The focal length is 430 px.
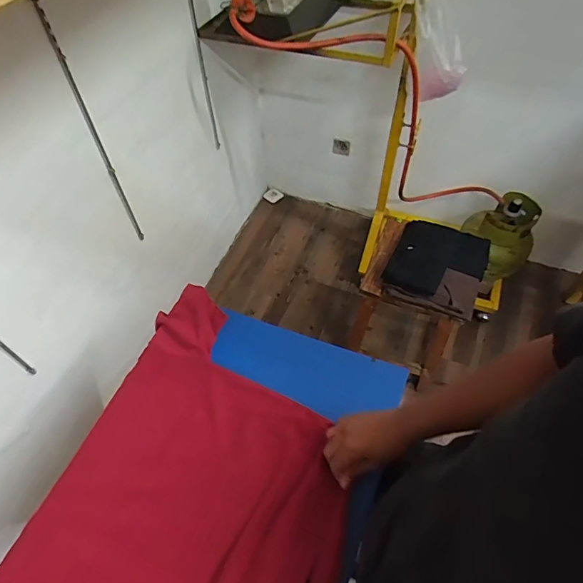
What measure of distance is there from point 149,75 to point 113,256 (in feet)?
1.765

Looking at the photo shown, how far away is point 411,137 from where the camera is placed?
1.491 metres

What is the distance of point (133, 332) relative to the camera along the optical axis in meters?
1.426

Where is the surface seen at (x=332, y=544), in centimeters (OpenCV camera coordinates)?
(5.6, 35.4, 60.6)

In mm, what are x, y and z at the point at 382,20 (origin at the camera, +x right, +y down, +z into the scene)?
(223, -669, 1077)

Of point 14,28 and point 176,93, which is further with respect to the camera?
point 176,93

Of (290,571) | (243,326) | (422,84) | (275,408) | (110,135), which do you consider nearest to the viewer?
(290,571)

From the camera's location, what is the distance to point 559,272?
193.8 cm

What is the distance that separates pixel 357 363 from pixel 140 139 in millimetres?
930

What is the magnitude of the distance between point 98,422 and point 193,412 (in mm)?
173

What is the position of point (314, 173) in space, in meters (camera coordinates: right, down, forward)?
(0.106, -0.555, 2.047)

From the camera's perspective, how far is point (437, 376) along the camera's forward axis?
1627mm

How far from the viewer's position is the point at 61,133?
1007mm

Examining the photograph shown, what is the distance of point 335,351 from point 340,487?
0.253m

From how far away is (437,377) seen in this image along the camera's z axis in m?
1.628

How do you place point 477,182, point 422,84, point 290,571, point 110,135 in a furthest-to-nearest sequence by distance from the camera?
point 477,182 → point 422,84 → point 110,135 → point 290,571

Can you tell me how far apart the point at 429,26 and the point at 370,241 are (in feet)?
2.556

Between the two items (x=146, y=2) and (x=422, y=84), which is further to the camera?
(x=422, y=84)

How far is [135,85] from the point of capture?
1202 mm

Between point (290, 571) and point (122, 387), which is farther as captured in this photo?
point (122, 387)

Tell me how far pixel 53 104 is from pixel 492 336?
168.3 centimetres

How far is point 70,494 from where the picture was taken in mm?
674

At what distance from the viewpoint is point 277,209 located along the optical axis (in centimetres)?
211.6
